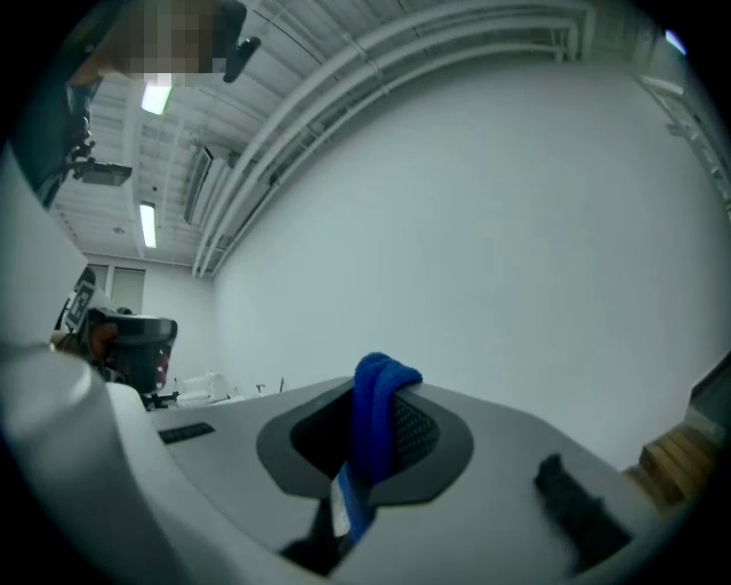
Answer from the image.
The scene depth at the point at (231, 327) is 7.3 feet.
The distance between the lens and the point at (307, 152) is 3.6 feet.
In the comparison between the point at (403, 359) and the point at (275, 178), the closer to the camera is the point at (403, 359).
From the camera's viewpoint, the farther of the point at (239, 392) and the point at (240, 199) is the point at (239, 392).
